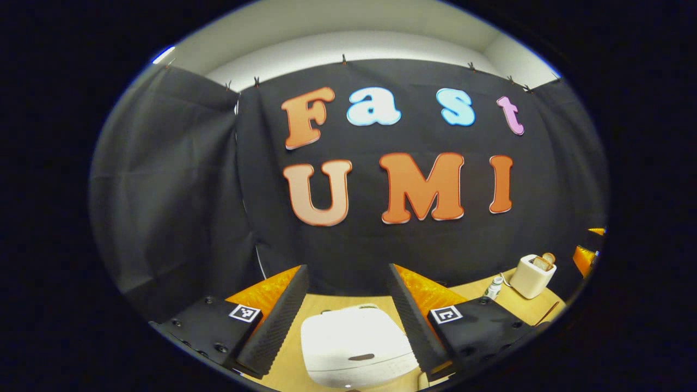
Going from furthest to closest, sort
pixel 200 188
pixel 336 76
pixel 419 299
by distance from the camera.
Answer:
1. pixel 336 76
2. pixel 200 188
3. pixel 419 299

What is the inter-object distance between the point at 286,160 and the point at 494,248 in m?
1.130

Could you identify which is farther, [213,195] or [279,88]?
[279,88]

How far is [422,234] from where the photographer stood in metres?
0.641

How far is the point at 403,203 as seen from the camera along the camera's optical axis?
0.644 meters

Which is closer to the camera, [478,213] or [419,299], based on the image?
[419,299]

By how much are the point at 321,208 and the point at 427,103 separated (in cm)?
71.9

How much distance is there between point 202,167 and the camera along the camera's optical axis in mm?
561

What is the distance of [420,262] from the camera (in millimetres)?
650

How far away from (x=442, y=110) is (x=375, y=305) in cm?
97.6

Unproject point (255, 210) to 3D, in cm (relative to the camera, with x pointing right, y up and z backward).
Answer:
(-52.3, -6.9, -85.9)

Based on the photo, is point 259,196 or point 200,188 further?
point 259,196

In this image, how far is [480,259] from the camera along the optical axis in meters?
0.599

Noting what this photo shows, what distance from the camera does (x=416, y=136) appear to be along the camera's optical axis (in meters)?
0.624

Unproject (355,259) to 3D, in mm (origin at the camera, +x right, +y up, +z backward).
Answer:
(24, -305, -728)

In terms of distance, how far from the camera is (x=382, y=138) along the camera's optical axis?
665 millimetres

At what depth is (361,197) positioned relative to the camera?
702 millimetres

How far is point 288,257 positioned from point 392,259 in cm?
58.8

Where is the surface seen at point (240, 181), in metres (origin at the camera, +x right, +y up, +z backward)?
(-0.612, 0.117, -0.837)

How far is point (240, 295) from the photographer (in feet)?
0.278

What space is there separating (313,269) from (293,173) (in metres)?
0.544

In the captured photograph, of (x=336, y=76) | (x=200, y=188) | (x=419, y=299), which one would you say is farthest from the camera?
(x=336, y=76)

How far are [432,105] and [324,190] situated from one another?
0.654m
